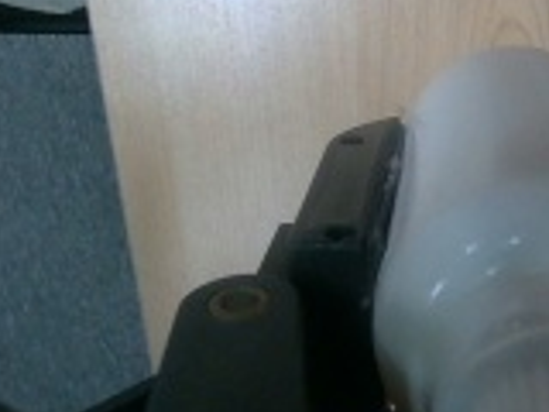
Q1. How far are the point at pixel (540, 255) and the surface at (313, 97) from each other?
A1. ~17.3 cm

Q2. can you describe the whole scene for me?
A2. it's a slightly blurry close-up looking down at a light wood-look surface, with a blue-grey carpet-like area off to the left. black gripper parts come up from the bottom, right beside a pale, rounded object with shiny highlights.

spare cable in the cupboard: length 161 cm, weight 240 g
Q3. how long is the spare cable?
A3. 161 cm

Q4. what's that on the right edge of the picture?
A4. it's a smooth, rounded, whitish translucent object that looks like plastic, partly cut off by the frame.

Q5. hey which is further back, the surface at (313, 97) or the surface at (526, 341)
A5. Probably the surface at (313, 97).

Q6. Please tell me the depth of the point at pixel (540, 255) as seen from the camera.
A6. Roughly 6.5 cm.

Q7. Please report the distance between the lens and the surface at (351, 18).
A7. Maybe 22.0 cm.

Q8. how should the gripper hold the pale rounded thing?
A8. gently, without squeezing too hard

